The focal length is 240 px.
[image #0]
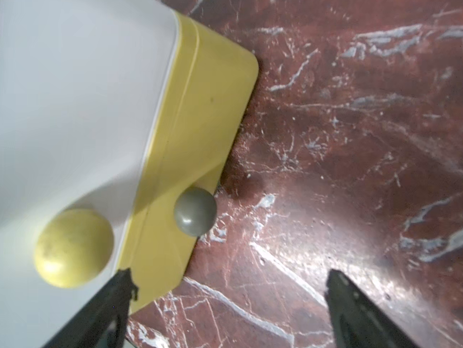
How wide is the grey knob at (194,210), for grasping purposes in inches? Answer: 1.0 inches
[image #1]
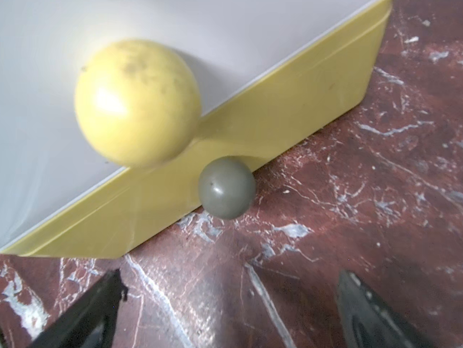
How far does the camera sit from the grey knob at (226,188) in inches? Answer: 4.3 inches
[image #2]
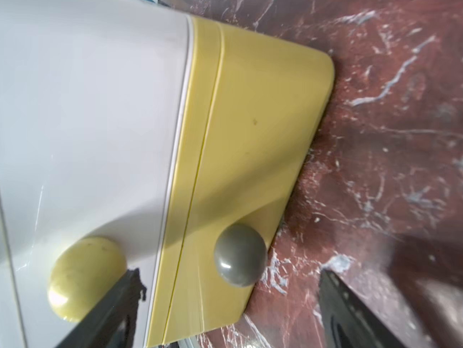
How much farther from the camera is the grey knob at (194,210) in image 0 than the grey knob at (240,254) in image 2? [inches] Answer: 1.1 inches
